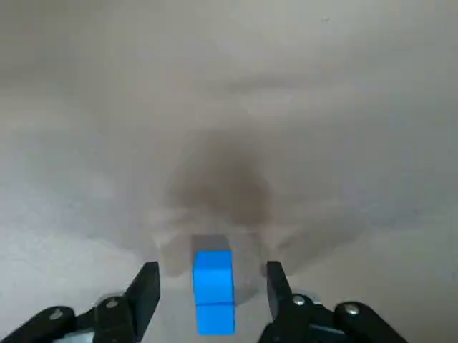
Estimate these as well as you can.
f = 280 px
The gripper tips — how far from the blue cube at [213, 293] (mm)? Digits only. 19
